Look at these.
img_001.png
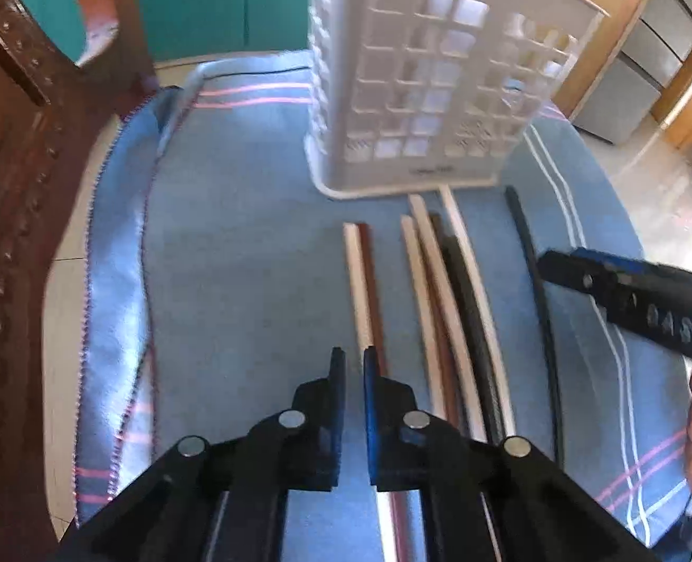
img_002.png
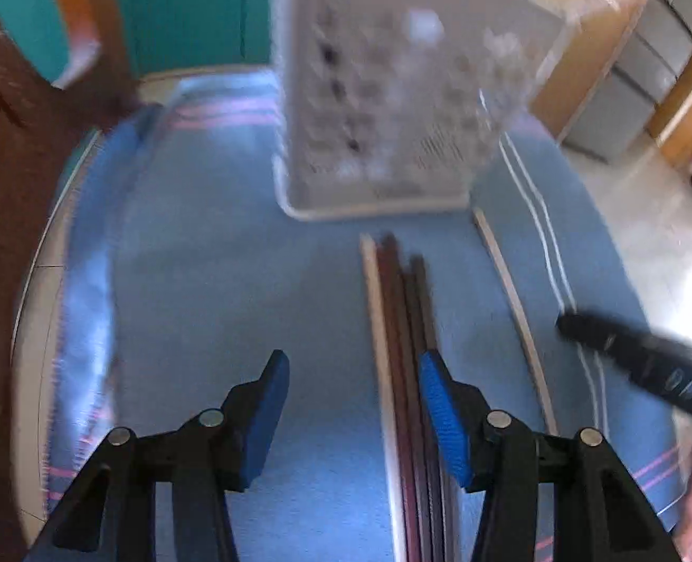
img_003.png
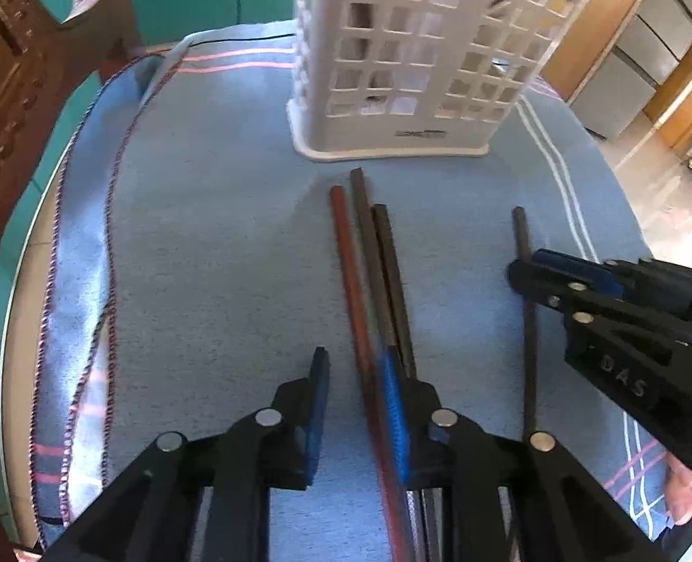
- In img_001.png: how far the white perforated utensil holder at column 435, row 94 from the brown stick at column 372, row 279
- ~0.099 m
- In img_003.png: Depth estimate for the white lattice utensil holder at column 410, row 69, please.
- ~0.127 m
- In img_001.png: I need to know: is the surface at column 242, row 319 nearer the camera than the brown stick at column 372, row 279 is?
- yes
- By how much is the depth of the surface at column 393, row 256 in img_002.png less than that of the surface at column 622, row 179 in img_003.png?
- 0.924 m
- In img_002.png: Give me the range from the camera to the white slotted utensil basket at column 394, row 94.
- ~0.122 m
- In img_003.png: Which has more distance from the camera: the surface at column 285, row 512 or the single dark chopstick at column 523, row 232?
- the single dark chopstick at column 523, row 232
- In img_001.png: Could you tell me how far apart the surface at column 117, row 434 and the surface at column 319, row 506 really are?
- ~0.095 m
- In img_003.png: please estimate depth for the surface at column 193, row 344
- ~0.117 m
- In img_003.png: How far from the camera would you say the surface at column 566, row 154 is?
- ~0.207 m
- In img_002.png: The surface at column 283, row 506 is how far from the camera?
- ~0.115 m
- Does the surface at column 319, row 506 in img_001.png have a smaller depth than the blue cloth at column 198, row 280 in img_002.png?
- yes
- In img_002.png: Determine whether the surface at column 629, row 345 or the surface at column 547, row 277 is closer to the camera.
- the surface at column 629, row 345
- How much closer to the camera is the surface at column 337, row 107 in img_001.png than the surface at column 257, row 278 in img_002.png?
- 0.030 m
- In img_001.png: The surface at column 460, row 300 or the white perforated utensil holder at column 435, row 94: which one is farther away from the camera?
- the surface at column 460, row 300
